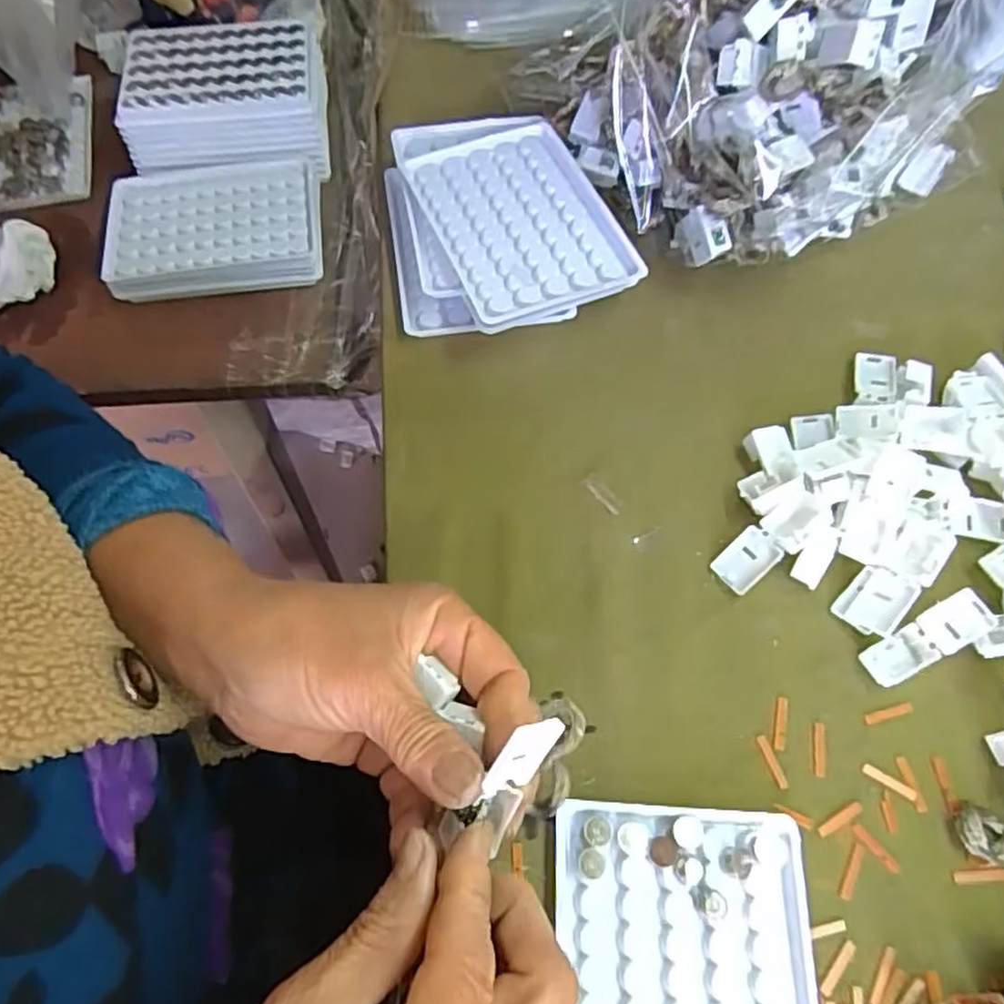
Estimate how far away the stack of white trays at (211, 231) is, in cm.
46.5
